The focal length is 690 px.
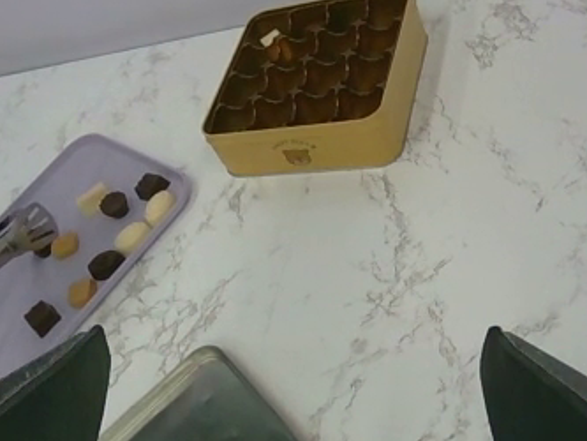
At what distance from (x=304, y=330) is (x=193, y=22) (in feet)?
1.635

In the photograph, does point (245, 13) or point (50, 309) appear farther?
point (245, 13)

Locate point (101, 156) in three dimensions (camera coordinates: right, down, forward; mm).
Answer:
(-217, -72, 786)

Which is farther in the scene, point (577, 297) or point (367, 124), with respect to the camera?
point (367, 124)

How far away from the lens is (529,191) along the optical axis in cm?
53.1

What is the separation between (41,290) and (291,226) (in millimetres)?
269

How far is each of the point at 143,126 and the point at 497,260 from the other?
45.5 cm

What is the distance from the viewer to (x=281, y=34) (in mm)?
714

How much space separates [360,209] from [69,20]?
1.818 ft

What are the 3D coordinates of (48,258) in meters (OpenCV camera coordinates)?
(-0.253, 0.040, 0.711)

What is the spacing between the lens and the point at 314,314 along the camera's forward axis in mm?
540

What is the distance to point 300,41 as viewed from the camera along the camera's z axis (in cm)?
69.3

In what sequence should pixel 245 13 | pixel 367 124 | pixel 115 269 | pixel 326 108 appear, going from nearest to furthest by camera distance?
pixel 367 124, pixel 326 108, pixel 115 269, pixel 245 13

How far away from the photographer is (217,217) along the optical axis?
25.69 inches

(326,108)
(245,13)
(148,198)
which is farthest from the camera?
(245,13)

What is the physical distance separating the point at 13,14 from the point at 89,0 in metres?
0.131

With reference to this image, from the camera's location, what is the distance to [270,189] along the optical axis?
2.125 ft

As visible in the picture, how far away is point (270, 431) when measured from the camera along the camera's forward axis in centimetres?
48.9

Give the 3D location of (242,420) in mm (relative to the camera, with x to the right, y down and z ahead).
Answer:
(-38, 148, 504)

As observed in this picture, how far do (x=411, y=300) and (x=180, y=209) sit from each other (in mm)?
268

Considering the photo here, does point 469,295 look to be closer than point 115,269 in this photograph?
Yes

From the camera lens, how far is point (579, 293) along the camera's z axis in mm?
464

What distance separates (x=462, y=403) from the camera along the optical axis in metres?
0.449
